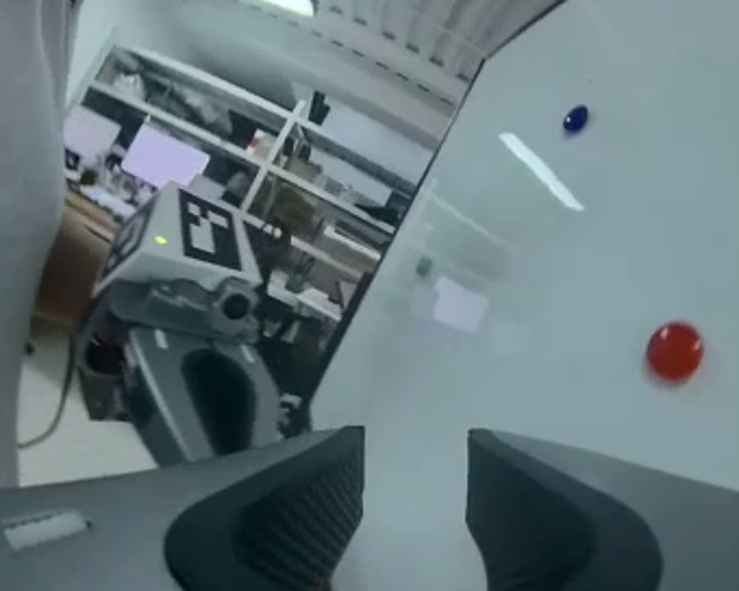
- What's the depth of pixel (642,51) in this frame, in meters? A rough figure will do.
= 0.20
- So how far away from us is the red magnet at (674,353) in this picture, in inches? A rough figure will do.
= 5
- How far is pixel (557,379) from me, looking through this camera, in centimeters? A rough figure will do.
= 19
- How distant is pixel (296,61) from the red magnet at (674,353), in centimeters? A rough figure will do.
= 348
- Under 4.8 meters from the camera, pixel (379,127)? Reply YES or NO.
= YES
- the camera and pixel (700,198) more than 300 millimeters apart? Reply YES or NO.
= NO
